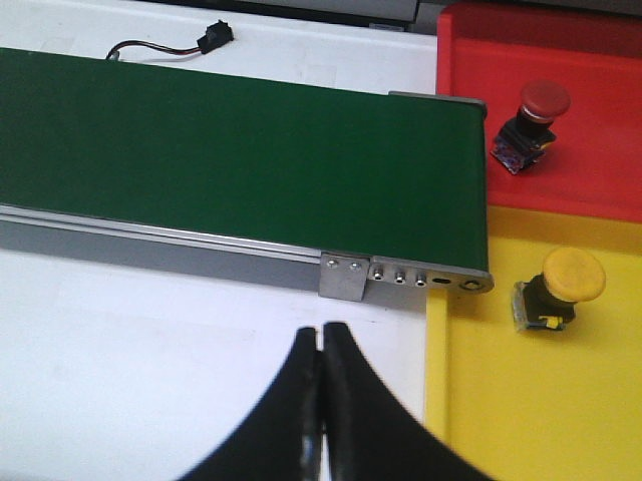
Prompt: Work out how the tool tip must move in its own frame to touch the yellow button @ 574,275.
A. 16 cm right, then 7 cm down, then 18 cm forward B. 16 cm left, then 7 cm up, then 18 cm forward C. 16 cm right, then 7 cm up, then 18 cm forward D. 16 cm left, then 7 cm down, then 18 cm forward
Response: A. 16 cm right, then 7 cm down, then 18 cm forward

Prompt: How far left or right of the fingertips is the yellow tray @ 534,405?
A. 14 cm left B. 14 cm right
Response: B. 14 cm right

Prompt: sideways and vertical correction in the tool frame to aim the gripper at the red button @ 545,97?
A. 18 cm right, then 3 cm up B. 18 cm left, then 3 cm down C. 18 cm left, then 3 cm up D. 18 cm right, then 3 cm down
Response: A. 18 cm right, then 3 cm up

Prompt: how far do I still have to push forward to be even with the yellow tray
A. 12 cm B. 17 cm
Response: B. 17 cm

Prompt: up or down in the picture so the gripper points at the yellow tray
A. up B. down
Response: B. down

